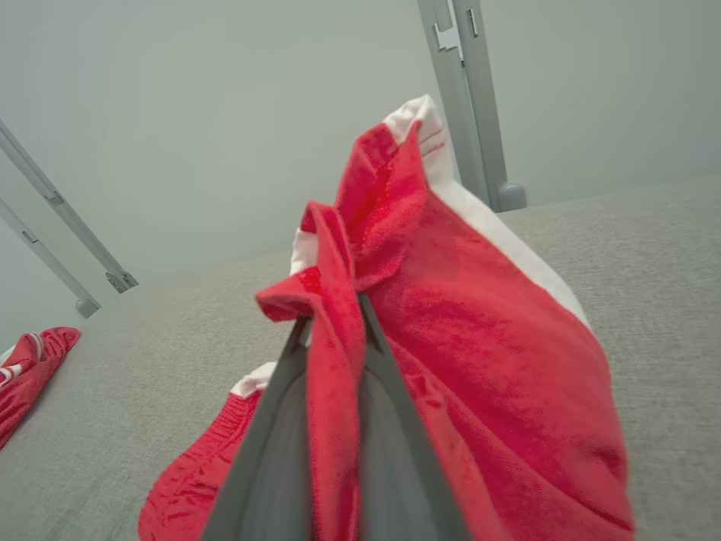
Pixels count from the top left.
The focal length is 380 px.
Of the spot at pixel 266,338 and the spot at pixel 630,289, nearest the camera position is the spot at pixel 630,289.
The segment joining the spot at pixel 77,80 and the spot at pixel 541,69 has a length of 82 cm.
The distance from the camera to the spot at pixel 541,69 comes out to 52 cm.
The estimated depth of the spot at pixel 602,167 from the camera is 58 cm.
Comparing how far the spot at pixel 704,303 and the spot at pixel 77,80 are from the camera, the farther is the spot at pixel 77,80.
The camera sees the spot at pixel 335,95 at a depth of 59 cm.
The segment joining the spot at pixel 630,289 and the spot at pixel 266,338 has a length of 25 cm.
